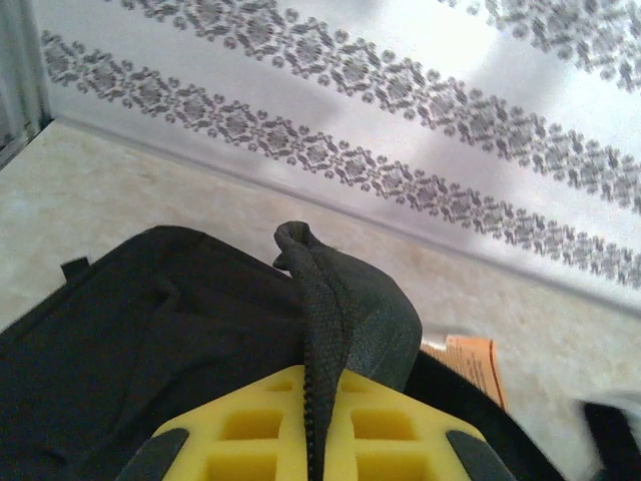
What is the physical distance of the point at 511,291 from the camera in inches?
25.15

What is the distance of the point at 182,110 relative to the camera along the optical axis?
21.10 inches

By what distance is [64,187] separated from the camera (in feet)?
1.55

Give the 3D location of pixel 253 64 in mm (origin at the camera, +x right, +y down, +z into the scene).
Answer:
(-73, -219, 480)

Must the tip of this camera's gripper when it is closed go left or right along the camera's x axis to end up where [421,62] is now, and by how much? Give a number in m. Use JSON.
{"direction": "right", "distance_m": 0.125}

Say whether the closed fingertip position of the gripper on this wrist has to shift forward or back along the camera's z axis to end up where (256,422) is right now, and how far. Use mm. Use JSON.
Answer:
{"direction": "back", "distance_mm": 21}

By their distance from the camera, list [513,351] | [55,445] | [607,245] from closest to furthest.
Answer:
[55,445] < [513,351] < [607,245]

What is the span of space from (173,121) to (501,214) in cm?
51.1

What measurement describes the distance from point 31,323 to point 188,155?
0.33m

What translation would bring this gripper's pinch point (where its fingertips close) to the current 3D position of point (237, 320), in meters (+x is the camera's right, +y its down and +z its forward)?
(-0.074, 0.039, 0.288)

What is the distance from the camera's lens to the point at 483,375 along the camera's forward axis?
1.585 ft

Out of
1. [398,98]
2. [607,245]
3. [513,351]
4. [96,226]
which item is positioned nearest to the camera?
[96,226]

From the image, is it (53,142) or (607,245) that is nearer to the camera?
(53,142)

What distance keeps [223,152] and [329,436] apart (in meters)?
0.56

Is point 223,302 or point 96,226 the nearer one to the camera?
point 223,302

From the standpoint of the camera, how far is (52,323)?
32.7cm

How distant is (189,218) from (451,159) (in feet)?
1.20

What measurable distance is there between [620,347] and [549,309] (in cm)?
13.6

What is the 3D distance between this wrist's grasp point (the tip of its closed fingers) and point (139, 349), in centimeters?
29.3

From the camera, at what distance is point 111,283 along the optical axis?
1.198 feet

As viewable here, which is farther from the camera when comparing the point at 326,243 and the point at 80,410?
the point at 326,243

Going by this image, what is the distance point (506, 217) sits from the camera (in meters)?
0.62

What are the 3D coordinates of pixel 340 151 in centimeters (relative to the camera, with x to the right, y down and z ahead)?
(3.7, -13.1, 56.1)

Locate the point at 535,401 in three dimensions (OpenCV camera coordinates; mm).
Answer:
(293, 208, 516)

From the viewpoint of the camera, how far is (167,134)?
567mm

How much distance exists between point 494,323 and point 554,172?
0.23m

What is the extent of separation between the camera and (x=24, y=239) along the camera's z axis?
0.42 meters
